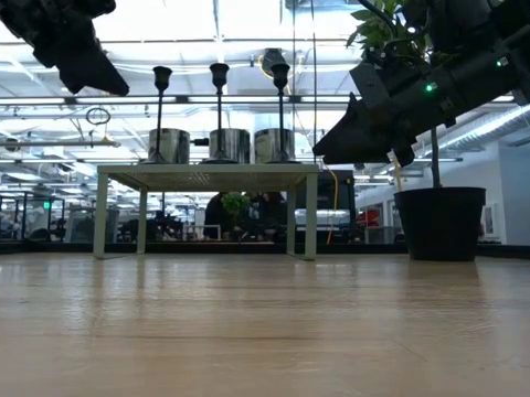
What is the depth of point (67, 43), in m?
0.36
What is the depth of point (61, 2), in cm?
36.6
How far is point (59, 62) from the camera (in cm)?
36.7
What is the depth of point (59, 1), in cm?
36.6
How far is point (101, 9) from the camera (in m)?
0.42
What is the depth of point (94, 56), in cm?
37.8
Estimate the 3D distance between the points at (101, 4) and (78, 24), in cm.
7.2
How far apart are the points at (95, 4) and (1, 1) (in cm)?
12.8
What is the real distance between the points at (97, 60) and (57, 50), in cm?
3.8
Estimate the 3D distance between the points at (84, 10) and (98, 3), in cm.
1.8
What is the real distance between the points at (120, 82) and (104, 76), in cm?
1.7
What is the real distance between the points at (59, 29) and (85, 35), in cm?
2.5
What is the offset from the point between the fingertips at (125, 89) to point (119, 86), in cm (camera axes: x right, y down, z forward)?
-0.3, -0.1, -0.9
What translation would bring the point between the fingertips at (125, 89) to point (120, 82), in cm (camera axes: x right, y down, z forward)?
-0.2, -0.6, -0.9
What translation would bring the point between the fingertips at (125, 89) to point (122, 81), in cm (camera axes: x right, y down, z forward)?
-0.1, -0.7, -0.8
